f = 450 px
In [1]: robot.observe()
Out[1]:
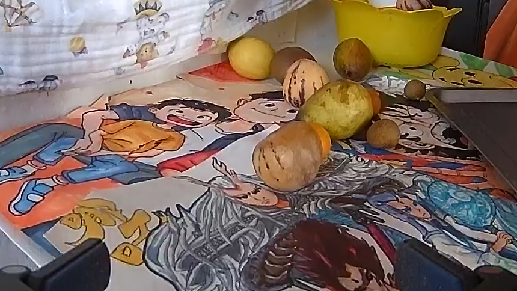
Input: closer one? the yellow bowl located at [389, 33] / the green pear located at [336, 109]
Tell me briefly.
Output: I'd say the green pear.
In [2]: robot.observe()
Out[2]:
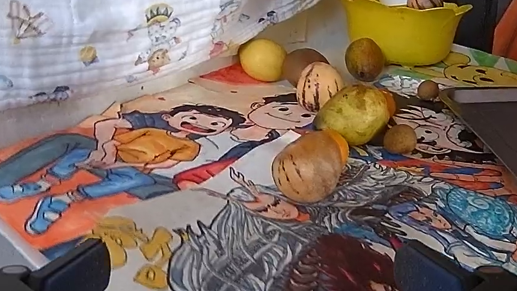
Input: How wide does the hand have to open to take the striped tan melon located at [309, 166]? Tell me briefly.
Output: Somewhere near 46 mm.
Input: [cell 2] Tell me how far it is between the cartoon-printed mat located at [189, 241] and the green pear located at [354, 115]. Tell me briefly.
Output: Around 186 mm.
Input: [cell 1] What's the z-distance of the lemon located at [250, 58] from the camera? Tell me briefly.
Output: I'd estimate 540 mm.
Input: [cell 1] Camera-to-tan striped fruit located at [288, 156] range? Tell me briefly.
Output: Maybe 282 mm.
